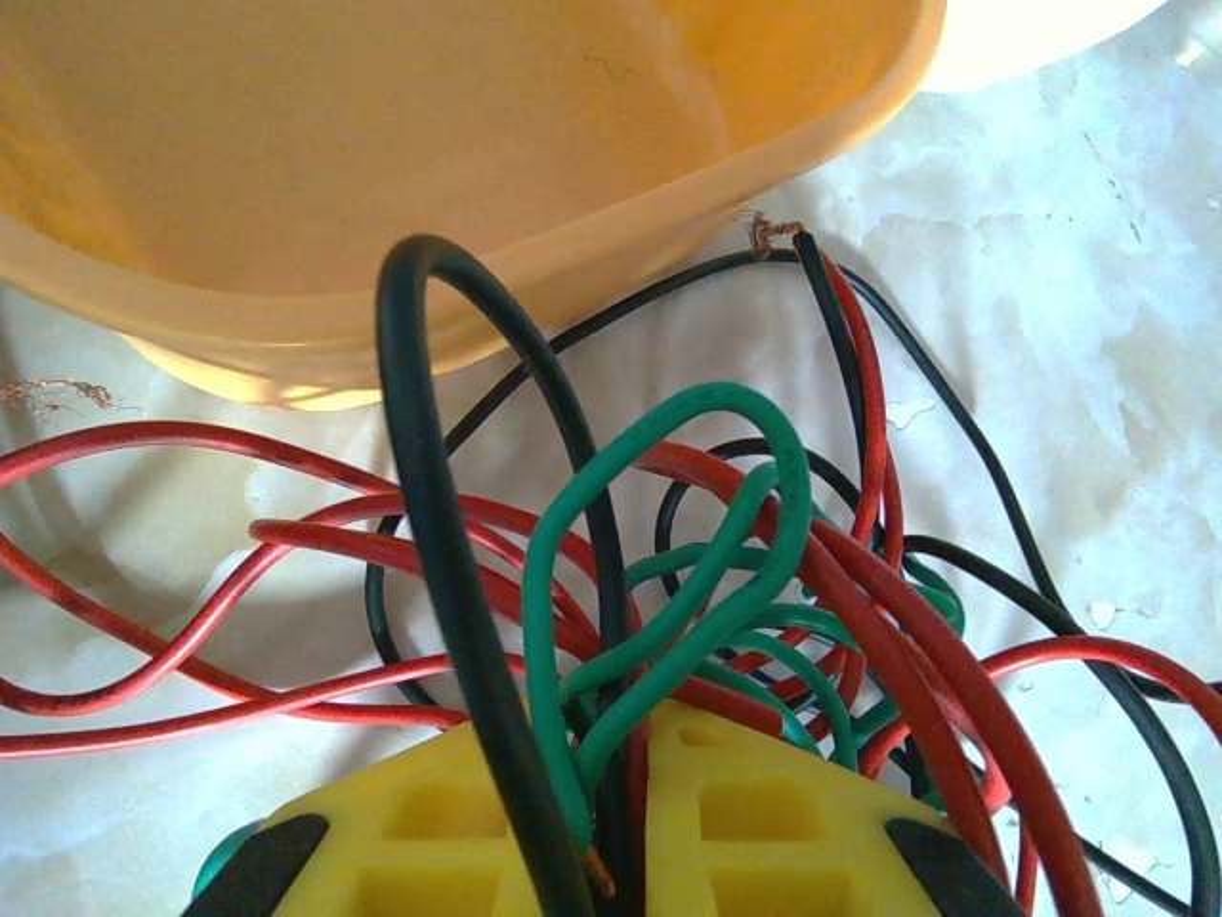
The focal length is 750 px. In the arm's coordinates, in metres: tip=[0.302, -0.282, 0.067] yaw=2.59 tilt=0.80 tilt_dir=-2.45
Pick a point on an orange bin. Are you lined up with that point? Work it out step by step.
Orange bin: at (218, 163)
Spot straight below the gripper: (517, 723)
Error right in the image ≈ -0.065 m
Error up in the image ≈ 0.106 m
Image right, in the arm's axes = (cos(yaw), sin(yaw)) = (cos(2.59), sin(2.59)) = (-0.852, 0.524)
Image up, in the arm's axes = (-sin(yaw), cos(yaw)) = (-0.524, -0.852)
Move = error right × image right + error up × image up = -0.065 × (-0.852, 0.524) + 0.106 × (-0.524, -0.852) = (0.000, -0.124) m
Goal = tip + move = (0.302, -0.282) + (0.000, -0.124) = (0.302, -0.406) m
Distance to move = √(0.000² + (-0.124)²) = 0.124 m
Lined up (within 0.02 m)? 0.124 ≥ 0.02, so no
